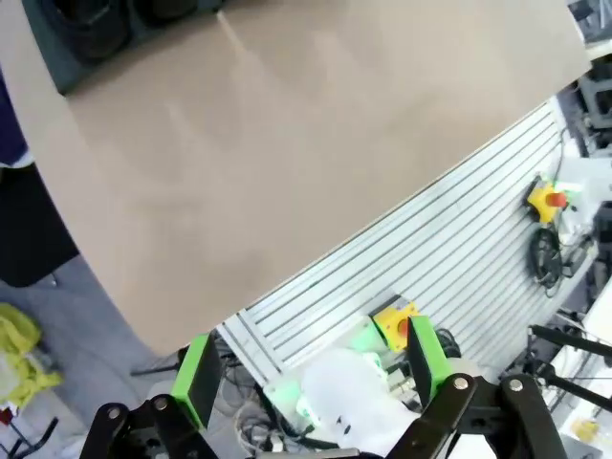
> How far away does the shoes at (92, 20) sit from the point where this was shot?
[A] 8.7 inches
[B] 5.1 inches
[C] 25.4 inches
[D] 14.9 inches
[A]
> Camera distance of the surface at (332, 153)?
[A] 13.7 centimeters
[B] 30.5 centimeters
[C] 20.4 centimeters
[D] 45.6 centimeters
[D]
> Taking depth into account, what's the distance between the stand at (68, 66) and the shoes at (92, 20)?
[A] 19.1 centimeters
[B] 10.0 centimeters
[B]
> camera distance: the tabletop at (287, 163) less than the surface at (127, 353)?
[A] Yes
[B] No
[A]
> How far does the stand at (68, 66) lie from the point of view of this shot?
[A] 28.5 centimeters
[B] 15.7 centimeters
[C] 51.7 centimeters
[A]
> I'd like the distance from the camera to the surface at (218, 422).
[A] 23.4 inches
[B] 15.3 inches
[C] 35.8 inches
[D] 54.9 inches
[D]
